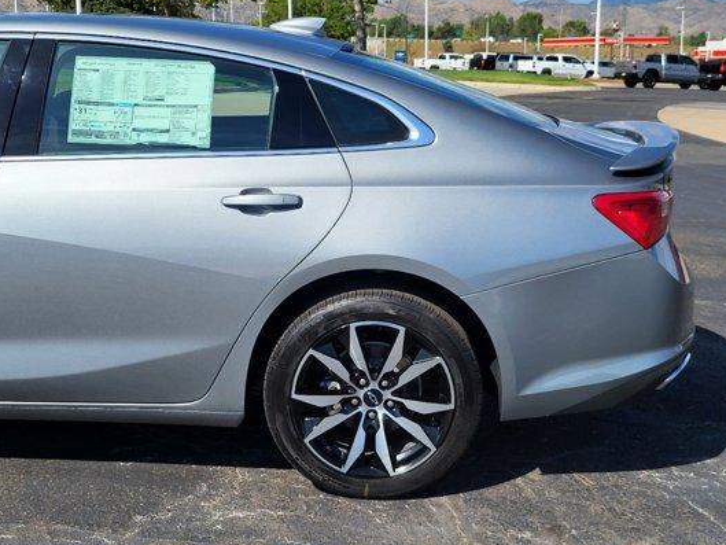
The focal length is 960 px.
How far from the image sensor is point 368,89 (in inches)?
137

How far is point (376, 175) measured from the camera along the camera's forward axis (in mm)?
3352

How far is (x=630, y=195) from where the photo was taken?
3.39 m

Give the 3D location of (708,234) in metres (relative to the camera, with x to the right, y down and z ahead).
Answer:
(3.08, -0.34, 8.51)

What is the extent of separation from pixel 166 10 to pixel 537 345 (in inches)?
2252

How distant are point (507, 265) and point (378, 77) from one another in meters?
0.85

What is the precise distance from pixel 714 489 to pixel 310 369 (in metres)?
1.61

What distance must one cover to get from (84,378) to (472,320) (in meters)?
1.41

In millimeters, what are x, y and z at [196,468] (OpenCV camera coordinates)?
(-658, 777, 3826)

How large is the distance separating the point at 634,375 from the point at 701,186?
878 cm

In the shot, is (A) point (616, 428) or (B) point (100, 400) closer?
(B) point (100, 400)

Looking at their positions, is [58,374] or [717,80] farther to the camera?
[717,80]

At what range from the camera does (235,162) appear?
11.1ft

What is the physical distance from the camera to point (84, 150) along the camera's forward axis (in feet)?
11.3

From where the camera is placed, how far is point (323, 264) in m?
3.30

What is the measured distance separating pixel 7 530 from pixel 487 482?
1748 mm

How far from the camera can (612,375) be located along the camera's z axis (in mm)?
3430

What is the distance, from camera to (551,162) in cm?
340

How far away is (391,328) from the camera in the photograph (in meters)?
3.36

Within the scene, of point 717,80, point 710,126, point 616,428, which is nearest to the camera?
point 616,428

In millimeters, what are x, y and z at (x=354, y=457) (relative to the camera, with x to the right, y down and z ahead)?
(-30, 668, 3480)

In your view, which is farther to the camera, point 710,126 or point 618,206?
point 710,126

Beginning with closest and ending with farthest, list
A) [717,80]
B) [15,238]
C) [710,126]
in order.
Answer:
[15,238] < [710,126] < [717,80]
